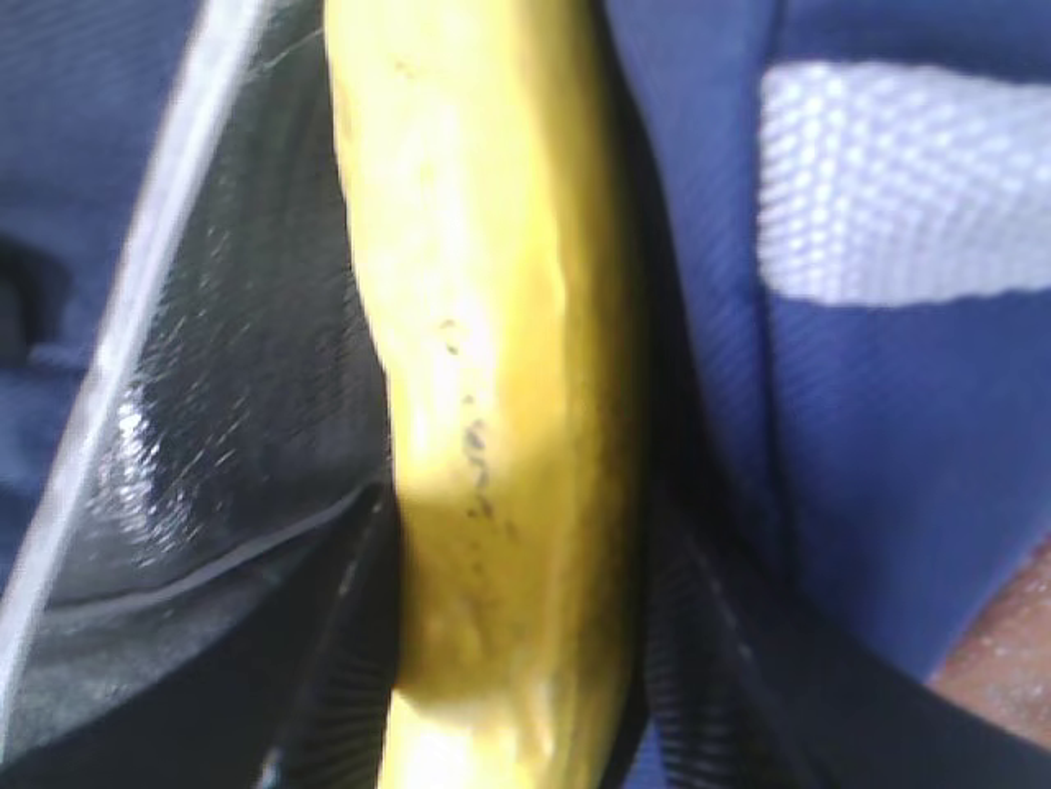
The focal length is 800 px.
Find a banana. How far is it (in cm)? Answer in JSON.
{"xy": [490, 217], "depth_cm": 8.7}
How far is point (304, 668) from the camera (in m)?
0.073
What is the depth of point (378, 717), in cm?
9.6
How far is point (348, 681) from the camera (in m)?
0.081
